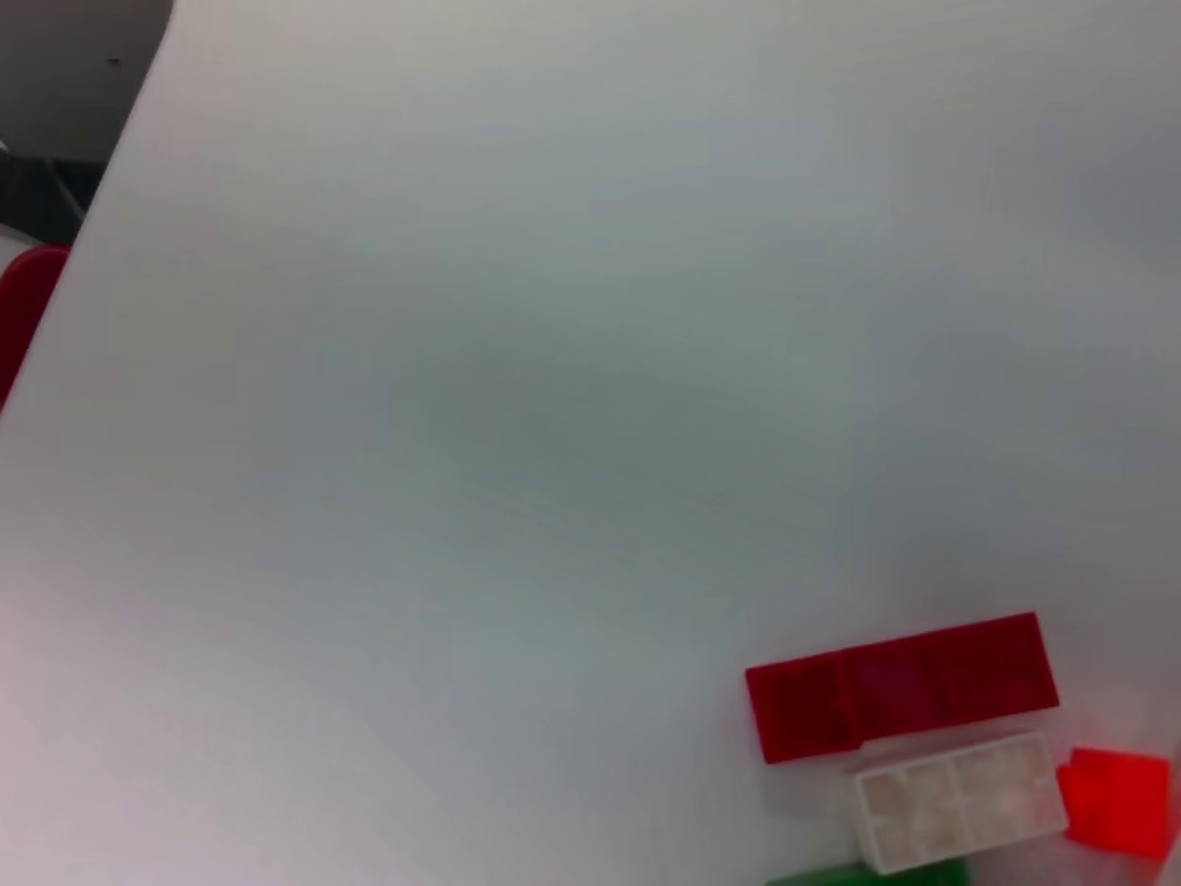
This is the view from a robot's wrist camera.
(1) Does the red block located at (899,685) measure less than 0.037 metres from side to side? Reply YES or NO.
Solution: YES.
